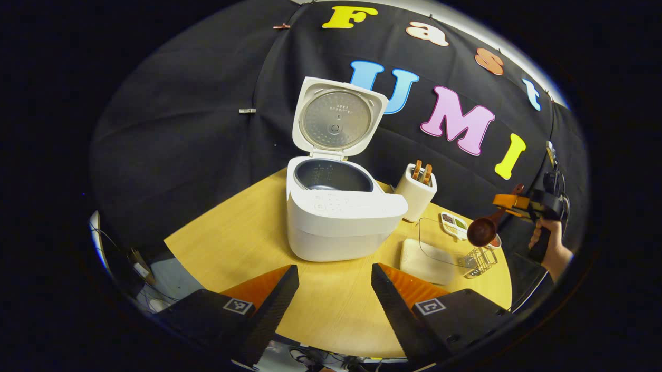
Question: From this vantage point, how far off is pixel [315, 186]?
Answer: approximately 0.526 metres

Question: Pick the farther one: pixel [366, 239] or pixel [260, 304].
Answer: pixel [366, 239]

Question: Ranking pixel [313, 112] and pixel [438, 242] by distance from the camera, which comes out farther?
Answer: pixel [438, 242]

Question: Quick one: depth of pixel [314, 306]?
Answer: approximately 0.247 metres

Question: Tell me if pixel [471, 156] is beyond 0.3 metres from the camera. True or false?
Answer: true

